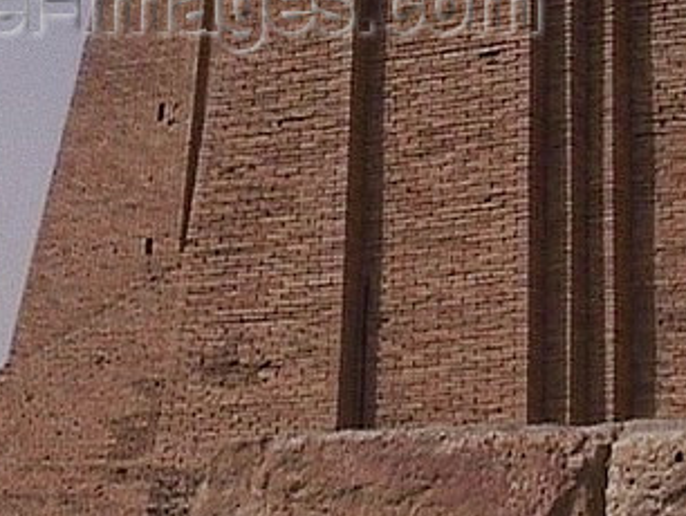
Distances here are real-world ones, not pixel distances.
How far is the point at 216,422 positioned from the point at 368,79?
8.44ft

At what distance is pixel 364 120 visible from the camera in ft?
35.8

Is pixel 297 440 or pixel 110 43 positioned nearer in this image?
pixel 297 440

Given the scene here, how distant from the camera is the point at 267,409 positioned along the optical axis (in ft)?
34.3

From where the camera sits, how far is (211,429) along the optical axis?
34.9 feet

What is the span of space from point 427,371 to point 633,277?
4.74ft

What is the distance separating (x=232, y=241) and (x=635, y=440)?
8.15 m

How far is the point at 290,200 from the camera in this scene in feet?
35.8

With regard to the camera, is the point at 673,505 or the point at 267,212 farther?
the point at 267,212

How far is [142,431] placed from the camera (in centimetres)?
1676

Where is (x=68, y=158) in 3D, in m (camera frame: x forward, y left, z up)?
(19.44, 3.33, 1.21)

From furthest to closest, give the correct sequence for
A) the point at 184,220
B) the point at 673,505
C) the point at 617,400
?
the point at 184,220 → the point at 617,400 → the point at 673,505

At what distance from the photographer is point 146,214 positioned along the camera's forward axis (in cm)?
1849

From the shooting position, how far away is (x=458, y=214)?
34.2 feet

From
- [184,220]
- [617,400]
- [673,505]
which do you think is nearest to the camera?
[673,505]

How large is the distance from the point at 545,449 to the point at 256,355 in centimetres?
763

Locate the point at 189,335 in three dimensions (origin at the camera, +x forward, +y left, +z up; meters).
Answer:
(11.08, 1.07, -0.54)

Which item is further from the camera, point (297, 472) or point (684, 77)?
point (684, 77)

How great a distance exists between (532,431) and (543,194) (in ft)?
23.6

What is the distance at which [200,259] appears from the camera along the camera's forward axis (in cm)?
1112

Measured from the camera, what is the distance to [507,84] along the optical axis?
10.4m

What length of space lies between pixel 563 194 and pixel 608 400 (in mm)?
1381

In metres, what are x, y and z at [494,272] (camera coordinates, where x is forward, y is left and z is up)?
(10.12, -0.97, -0.09)
